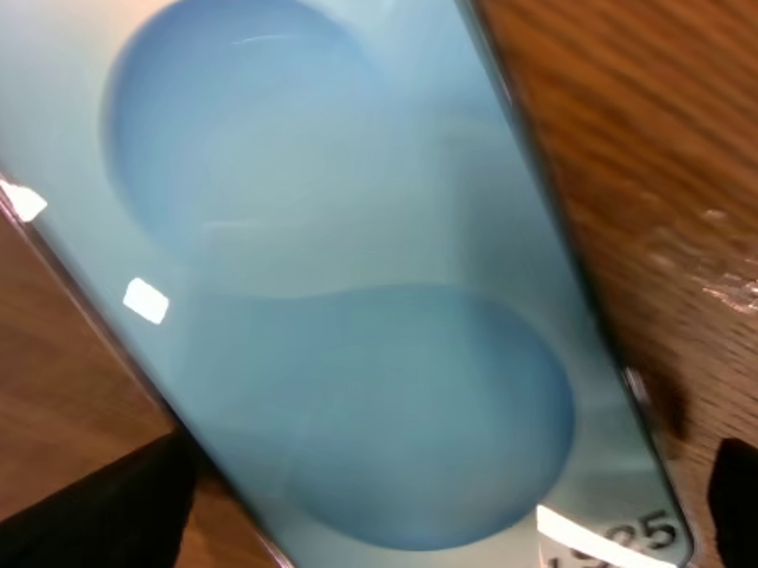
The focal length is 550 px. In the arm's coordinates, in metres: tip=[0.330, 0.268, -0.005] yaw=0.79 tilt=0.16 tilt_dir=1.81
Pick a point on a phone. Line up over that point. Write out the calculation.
Phone: pixel (258, 132)
Where the gripper would land: (450, 453)
Gap right in the image ≈ -0.028 m
Gap up in the image ≈ 0.055 m
Image right, in the arm's axes = (cos(yaw), sin(yaw)) = (cos(0.79), sin(0.79)) = (0.704, 0.710)
Image up, in the arm's axes = (-sin(yaw), cos(yaw)) = (-0.710, 0.704)
Move = gap right × image right + gap up × image up = -0.028 × (0.704, 0.710) + 0.055 × (-0.710, 0.704) = (-0.059, 0.019) m
Goal = tip + move = (0.330, 0.268) + (-0.059, 0.019) = (0.271, 0.287) m
Length of the move = √((-0.059)² + 0.019²) = 0.062 m
Lined up to begin with (within 0.02 m)? 0.062 ≥ 0.02, so no
